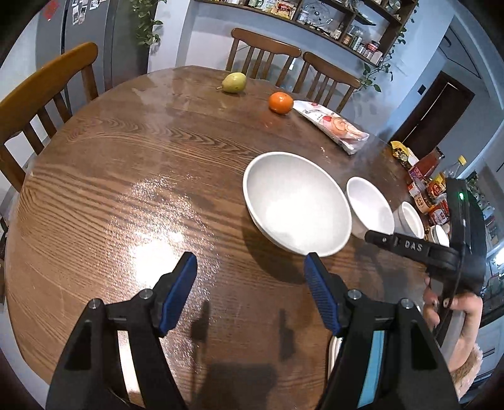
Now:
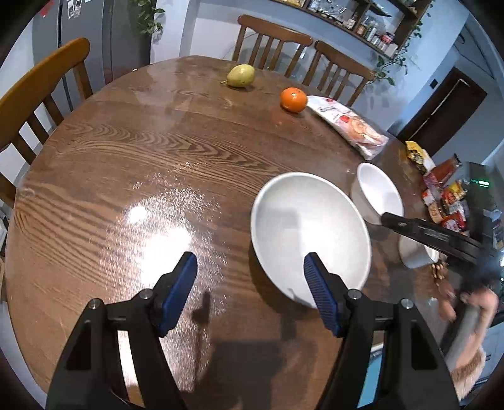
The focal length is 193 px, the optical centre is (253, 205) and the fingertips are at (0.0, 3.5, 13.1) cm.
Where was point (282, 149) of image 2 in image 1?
[271, 142]
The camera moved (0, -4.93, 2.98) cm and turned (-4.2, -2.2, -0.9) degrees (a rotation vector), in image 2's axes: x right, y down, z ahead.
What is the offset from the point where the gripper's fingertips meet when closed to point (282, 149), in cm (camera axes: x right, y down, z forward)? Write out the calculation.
In image 1: (271, 142)
Lens distortion: small
Without the rotation = (271, 142) rotated by (4.2, 2.2, 0.9) degrees = (280, 126)
Shift in y = 126 − 149 = -23 px
Pixels from centre = 126 − 205 = -79 px
Depth = (focal length × move down − pixels from centre × move ahead) / shift = (193 × (-4.93) − (-79) × 2.98) / (-23) = (-951.49 − (-235.42)) / (-23) = -716.07 / (-23) = 31.1 cm
Right of the camera ≈ 4.9 cm
Down from the camera ≈ -9.4 cm
From the fingertips = (right, down, depth) − fingertips = (4.9, -9.4, 31.1) − (0.0, 3.5, 13.1) = (4.9, -12.9, 18.0) cm
Would the fingertips close on that exact spot? no
